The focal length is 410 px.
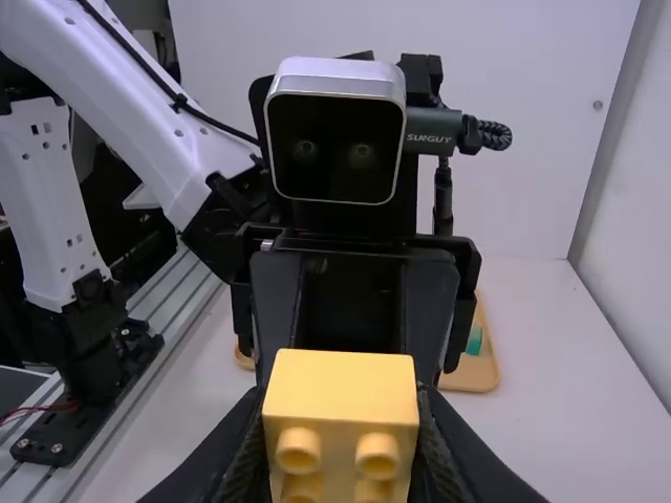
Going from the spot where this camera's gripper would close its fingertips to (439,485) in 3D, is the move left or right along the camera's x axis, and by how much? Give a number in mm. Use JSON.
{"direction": "right", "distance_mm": 17}

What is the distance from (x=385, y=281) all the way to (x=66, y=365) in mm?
438

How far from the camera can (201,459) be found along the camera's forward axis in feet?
0.203

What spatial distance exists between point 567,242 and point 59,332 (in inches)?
34.17

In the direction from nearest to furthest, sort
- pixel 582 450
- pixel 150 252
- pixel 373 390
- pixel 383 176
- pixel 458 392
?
pixel 373 390, pixel 383 176, pixel 582 450, pixel 458 392, pixel 150 252

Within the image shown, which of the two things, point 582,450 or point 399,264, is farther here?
point 582,450

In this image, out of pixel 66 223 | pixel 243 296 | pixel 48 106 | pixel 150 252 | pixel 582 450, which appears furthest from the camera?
pixel 150 252

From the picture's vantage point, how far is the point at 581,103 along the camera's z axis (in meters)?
0.700

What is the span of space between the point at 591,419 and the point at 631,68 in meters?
0.562

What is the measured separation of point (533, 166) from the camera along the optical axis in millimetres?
764

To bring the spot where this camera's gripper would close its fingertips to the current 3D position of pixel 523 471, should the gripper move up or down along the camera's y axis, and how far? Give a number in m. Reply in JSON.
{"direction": "down", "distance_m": 0.202}

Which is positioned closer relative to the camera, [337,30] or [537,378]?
[537,378]

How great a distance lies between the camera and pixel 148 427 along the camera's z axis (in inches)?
19.78

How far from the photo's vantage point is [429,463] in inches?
2.95

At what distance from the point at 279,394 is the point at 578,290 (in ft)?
2.636

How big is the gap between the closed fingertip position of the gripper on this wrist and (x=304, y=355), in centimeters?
1.4

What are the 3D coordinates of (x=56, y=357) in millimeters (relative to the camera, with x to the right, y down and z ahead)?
(-295, 107, 427)

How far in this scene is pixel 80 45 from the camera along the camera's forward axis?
25.6 centimetres

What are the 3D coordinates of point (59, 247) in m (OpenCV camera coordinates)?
(-0.255, -0.008, 0.375)

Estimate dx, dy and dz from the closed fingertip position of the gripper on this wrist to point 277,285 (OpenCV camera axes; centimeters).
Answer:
(-2.1, -2.5, 4.5)

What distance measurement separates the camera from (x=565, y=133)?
0.728 metres

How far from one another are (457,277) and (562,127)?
2.364 ft

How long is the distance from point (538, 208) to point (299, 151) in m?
0.790

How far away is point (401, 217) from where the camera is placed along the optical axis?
0.157 metres

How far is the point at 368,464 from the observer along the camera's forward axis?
8.1 centimetres

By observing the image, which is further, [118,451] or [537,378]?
[537,378]

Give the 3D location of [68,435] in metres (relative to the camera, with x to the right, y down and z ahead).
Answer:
(-0.291, 0.195, 0.442)
